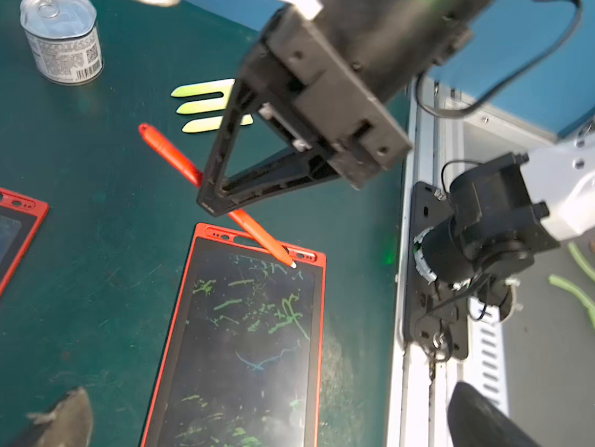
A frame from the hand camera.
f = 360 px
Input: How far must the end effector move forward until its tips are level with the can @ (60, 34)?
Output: The can @ (60, 34): 33 centimetres.
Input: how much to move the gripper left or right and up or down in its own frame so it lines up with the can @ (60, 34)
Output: It's 21 centimetres left and 5 centimetres up.
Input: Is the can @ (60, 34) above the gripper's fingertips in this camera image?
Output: Yes.
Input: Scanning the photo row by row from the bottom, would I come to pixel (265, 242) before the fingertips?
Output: No.
